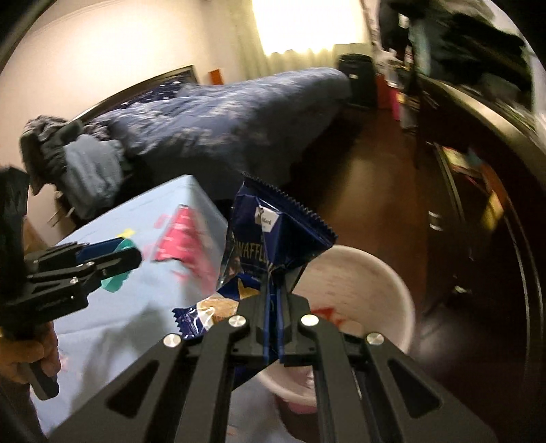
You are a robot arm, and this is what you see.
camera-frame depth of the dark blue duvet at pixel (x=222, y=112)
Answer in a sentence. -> The dark blue duvet at pixel (x=222, y=112) has a depth from the camera of 22.3 inches.
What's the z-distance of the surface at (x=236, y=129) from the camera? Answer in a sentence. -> The distance between the camera and the surface at (x=236, y=129) comes out to 22.1 inches.
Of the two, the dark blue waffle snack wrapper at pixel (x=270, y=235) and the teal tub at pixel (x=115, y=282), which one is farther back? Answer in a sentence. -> Between the dark blue waffle snack wrapper at pixel (x=270, y=235) and the teal tub at pixel (x=115, y=282), the more distant from the lens is the teal tub.
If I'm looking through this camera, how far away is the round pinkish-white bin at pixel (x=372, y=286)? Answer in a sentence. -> The round pinkish-white bin at pixel (x=372, y=286) is at a depth of 11.4 inches.
